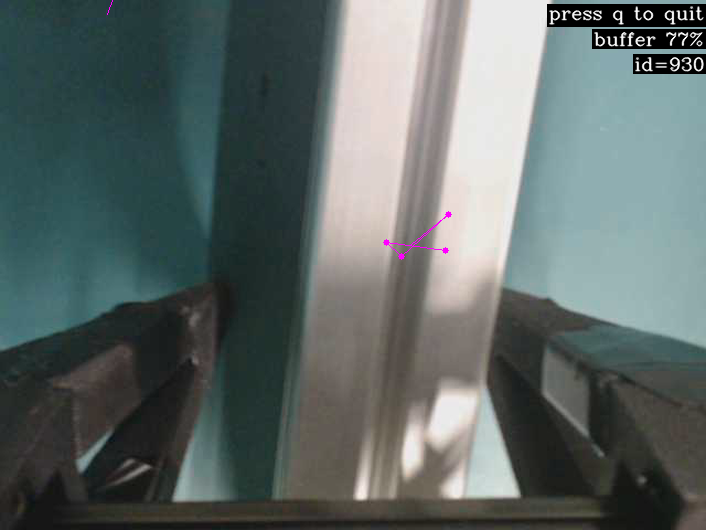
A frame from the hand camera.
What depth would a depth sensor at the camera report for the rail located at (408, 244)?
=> 4.5 in
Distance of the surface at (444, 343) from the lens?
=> 4.5 in
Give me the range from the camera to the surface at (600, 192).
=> 6.6 in
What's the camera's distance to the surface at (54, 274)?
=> 5.8 in
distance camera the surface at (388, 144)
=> 4.2 in
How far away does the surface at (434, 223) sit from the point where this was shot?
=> 4.4 in
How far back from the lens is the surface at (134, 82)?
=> 5.6 in
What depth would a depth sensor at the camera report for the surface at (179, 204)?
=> 5.9 in
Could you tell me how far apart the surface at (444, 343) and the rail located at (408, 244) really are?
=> 0.7 in
